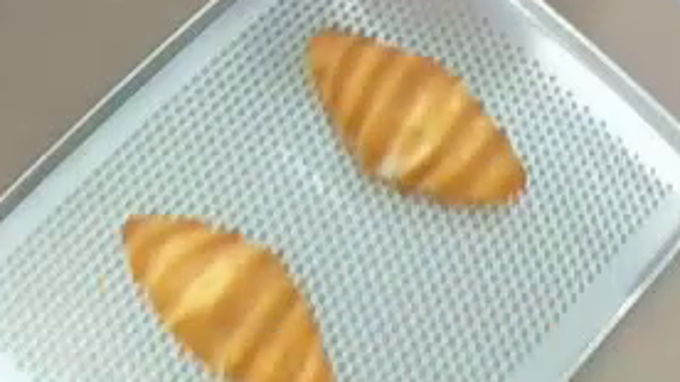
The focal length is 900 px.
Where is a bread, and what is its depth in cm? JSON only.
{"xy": [222, 289], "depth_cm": 44.9}
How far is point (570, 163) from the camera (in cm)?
52.9
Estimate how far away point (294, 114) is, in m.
0.523
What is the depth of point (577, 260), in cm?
51.6
